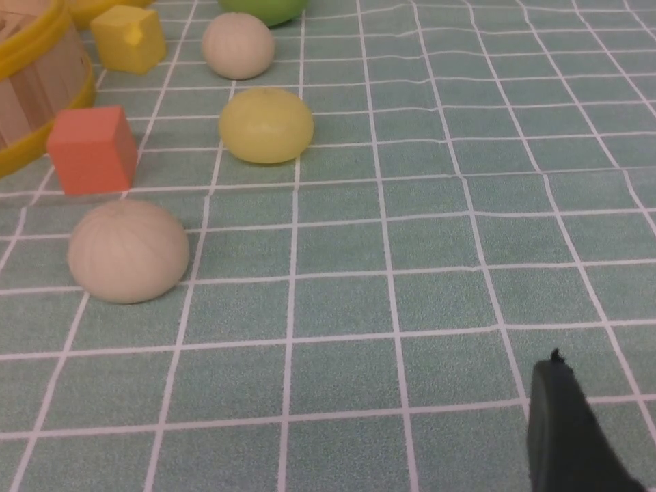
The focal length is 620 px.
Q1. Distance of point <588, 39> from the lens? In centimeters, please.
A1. 48.5

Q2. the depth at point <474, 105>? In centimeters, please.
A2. 41.8

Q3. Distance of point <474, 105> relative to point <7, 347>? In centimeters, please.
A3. 30.8

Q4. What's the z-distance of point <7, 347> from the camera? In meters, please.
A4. 0.290

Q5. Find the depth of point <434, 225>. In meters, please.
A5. 0.325

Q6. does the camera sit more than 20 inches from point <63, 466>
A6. Nope

